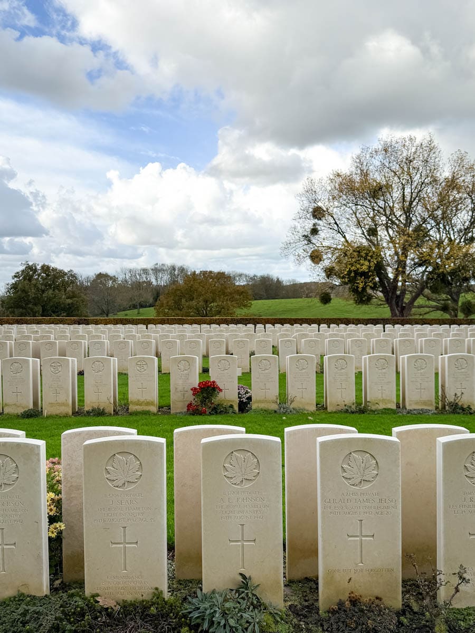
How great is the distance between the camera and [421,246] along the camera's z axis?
1214 inches

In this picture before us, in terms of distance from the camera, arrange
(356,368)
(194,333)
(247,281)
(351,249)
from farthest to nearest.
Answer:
1. (247,281)
2. (351,249)
3. (194,333)
4. (356,368)

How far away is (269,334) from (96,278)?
40.1 metres

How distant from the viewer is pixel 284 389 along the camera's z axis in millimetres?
11930

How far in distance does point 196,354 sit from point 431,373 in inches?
264

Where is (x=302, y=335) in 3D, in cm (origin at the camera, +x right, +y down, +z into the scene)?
(232, 67, 1669)

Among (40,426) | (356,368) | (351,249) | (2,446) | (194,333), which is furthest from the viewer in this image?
(351,249)

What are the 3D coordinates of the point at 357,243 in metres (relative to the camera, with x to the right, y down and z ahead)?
(8.31, -5.06, 32.19)

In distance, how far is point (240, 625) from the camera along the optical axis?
3.10m

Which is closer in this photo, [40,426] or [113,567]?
[113,567]

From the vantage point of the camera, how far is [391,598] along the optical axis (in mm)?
3467

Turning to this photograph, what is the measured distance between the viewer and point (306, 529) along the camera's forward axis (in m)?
3.98

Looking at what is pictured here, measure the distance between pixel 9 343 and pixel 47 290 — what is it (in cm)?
2797

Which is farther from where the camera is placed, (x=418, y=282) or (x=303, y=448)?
(x=418, y=282)

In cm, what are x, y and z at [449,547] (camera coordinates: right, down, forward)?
(155, 169, 341)

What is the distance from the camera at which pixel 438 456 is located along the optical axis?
3482 mm

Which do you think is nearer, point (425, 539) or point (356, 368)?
point (425, 539)

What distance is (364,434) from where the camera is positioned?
3510 millimetres

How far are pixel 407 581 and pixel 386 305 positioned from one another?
36.6 m

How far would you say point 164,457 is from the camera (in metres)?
3.46

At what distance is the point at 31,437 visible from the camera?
25.5ft

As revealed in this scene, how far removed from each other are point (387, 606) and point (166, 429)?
17.2 ft

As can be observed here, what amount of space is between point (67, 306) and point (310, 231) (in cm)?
2194
